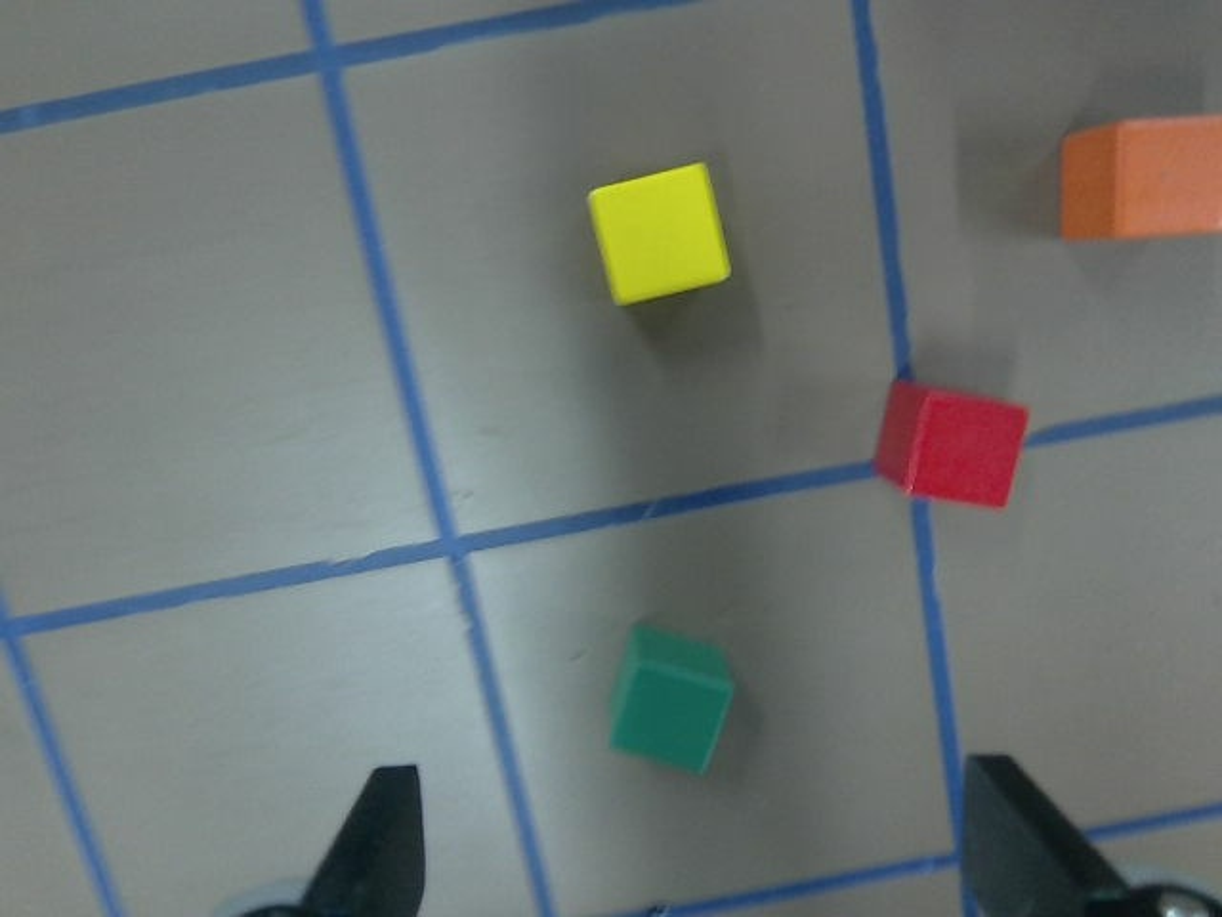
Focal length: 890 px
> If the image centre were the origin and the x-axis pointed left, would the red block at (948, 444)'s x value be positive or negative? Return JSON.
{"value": "negative"}
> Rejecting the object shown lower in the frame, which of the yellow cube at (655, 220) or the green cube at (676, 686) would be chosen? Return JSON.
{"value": "the yellow cube"}
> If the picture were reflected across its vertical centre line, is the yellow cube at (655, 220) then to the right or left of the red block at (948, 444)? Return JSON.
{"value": "right"}
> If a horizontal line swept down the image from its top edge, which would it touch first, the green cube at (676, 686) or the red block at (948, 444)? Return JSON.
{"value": "the red block"}
